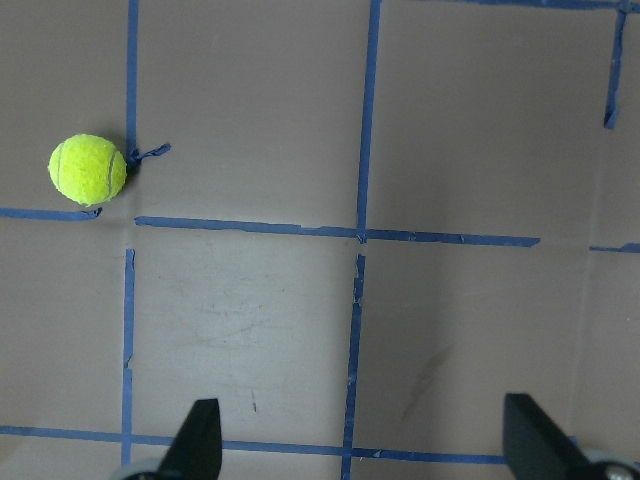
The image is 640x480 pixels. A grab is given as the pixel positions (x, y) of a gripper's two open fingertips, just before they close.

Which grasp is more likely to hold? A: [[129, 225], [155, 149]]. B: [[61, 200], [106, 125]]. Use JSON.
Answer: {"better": "B", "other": "misses"}

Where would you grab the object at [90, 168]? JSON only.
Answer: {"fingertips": [[90, 214], [95, 124]]}

